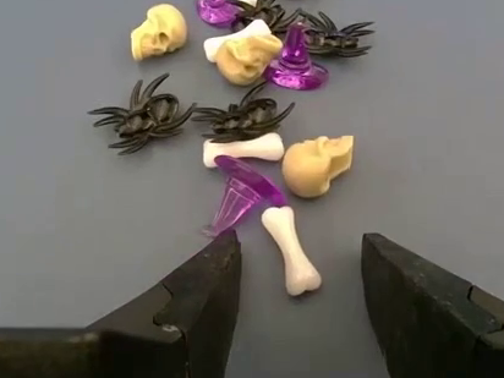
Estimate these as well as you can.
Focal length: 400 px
Would swinging the camera right bring the pale tan skull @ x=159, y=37 closer to the middle of the image? Answer in JSON.
=> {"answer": "no"}
Which side of the image centre has room free of the pale tan skull, left or right? Answer in JSON.
=> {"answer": "right"}
